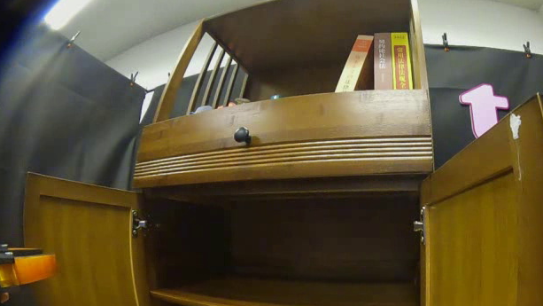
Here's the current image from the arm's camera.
- How far does the camera sit from pixel (337, 123)? Use inches. Format: JSON
- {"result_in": 16.6}
- At what distance from the camera does pixel (398, 105) appear? Use inches. Format: JSON
- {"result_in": 15.7}
- which is deeper pixel (345, 170) or pixel (318, 23)
Format: JSON
- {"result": "pixel (318, 23)"}
- What's nearer the camera in this picture, pixel (335, 145) or pixel (477, 117)? Format: JSON
- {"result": "pixel (335, 145)"}
- How far is pixel (300, 177) from me, looking through this camera? Use inches. Format: JSON
- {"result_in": 16.2}
- how far away is pixel (300, 177) from pixel (345, 170)
Use inches. Format: JSON
- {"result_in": 2.6}
- Straight-line distance, pixel (477, 117) to pixel (398, 105)? Use inches. Format: JSON
- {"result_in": 25.5}
